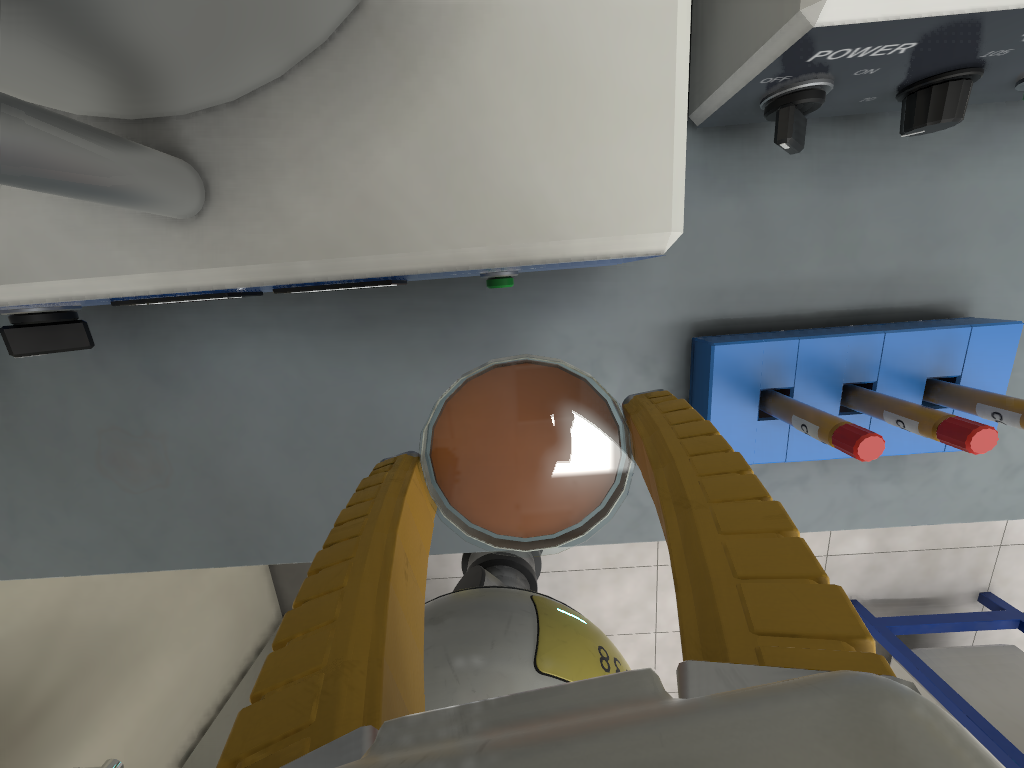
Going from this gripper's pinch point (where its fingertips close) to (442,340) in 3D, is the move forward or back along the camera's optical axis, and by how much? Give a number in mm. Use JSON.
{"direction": "forward", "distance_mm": 121}

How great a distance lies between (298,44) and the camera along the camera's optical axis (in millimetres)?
133

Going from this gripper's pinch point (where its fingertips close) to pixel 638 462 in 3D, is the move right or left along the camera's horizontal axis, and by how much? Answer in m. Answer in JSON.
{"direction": "right", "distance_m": 0.044}

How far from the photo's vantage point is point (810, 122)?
24.9 centimetres

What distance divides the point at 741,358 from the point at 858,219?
12.8cm

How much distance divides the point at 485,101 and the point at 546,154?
0.029m

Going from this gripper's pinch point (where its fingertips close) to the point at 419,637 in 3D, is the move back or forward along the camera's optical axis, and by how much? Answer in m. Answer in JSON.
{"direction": "back", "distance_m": 0.066}

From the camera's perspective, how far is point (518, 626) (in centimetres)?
37.1

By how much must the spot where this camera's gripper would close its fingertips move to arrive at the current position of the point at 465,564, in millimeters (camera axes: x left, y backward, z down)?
(89, -521, 290)

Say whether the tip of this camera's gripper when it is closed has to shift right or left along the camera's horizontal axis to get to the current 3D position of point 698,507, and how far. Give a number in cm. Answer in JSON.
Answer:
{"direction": "right", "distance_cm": 3.4}

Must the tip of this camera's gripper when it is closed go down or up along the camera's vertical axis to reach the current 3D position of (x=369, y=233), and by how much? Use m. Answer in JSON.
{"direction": "up", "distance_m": 0.091}

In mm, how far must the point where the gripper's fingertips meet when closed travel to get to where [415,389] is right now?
155

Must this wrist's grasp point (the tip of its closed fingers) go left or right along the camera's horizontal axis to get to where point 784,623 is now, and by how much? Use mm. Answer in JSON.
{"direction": "right", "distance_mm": 32}

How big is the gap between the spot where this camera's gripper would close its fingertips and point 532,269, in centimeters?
10.8

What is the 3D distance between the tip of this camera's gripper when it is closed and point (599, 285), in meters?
0.159

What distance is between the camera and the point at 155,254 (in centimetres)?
15.7

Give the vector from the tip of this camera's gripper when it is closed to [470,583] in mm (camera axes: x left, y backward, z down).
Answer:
(67, -403, 263)

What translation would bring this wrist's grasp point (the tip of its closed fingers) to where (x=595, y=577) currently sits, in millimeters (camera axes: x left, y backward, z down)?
(-297, -1239, 672)

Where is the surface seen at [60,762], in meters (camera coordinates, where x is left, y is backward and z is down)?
(0.890, -0.762, 0.746)

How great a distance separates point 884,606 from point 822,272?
1.868m
